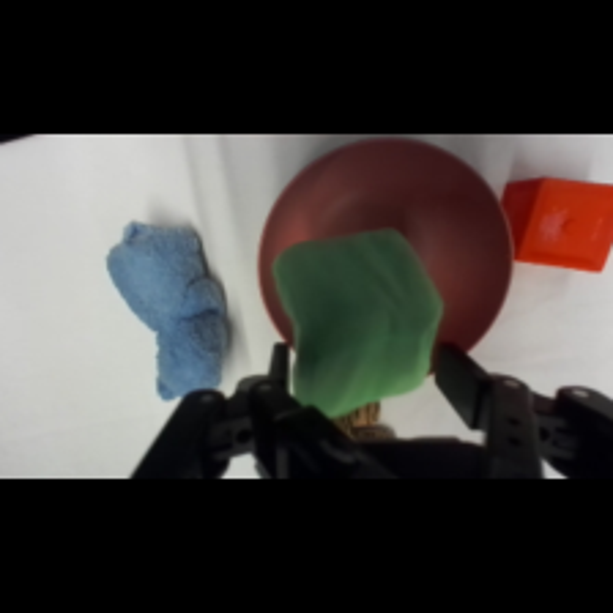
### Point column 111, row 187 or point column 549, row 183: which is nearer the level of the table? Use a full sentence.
Of point column 111, row 187 and point column 549, row 183, point column 111, row 187 is lower.

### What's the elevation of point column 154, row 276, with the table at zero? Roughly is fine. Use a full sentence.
Relative to the table, the height of point column 154, row 276 is 5 cm.

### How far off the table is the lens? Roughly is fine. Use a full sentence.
The camera is 30 cm above the table.

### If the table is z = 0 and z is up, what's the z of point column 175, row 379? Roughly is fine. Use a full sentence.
Relative to the table, the height of point column 175, row 379 is 7 cm.

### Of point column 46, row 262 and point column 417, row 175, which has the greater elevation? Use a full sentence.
Of point column 46, row 262 and point column 417, row 175, point column 417, row 175 is higher.

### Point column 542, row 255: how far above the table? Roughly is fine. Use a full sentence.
Measured up from the table, point column 542, row 255 is at 5 cm.

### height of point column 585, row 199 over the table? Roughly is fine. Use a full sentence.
Relative to the table, the height of point column 585, row 199 is 5 cm.

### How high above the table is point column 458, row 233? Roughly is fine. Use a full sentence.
Relative to the table, the height of point column 458, row 233 is 2 cm.

